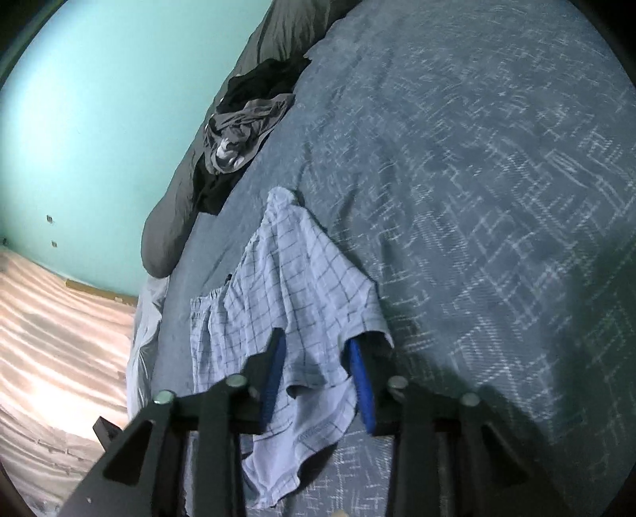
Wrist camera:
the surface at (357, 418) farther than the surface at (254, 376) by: 1.1 inches
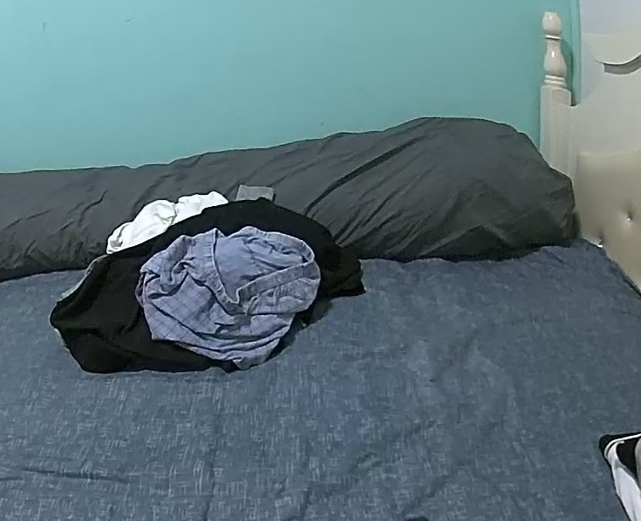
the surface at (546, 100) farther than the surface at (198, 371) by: 21.3 inches
